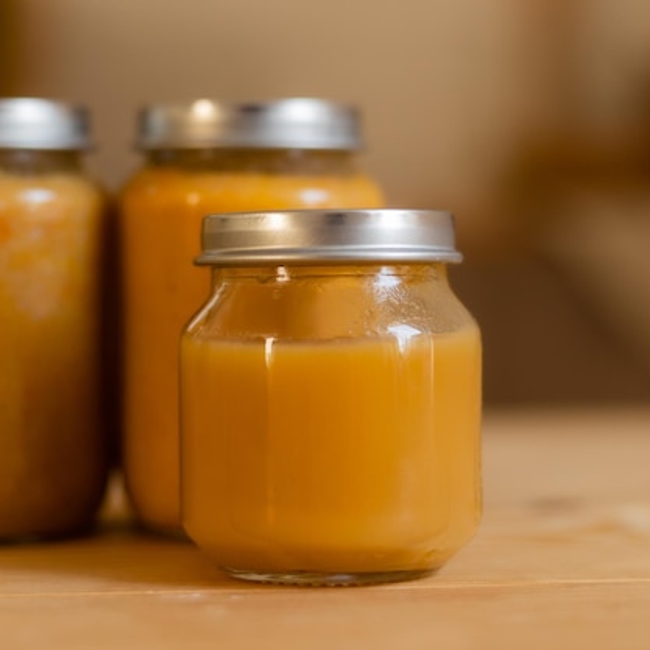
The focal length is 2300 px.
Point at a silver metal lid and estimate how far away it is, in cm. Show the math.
Location: (326, 237)
Endpoints: (201, 240), (454, 234)
Apparent size = sqrt((454 - 201)^2 + (240 - 234)^2) = 253 px
Real size ≈ 5.3 cm
Distance from the camera = focal length * real size / apparent size = 2300 * 5.3 / 253 = 48.2 cm
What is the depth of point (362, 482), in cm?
47.4
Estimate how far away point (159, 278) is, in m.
0.54
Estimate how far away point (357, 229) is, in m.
0.48
